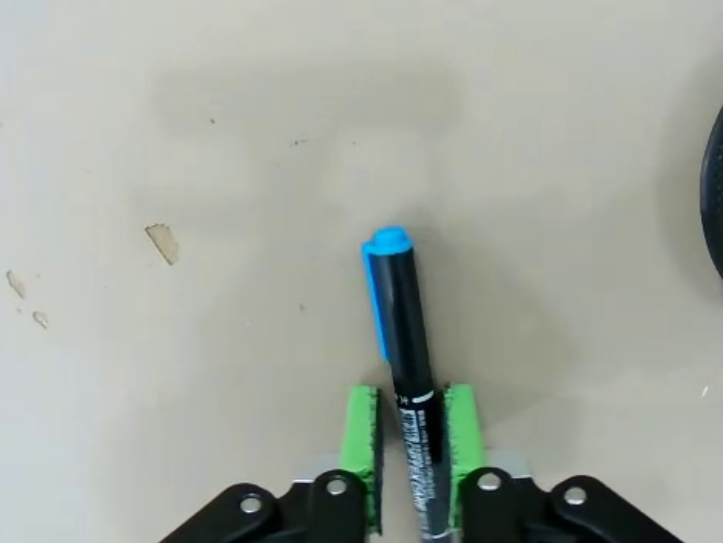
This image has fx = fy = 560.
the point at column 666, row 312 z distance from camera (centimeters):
14.6
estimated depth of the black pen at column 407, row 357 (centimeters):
14.5
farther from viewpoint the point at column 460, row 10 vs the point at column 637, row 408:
point at column 637, row 408
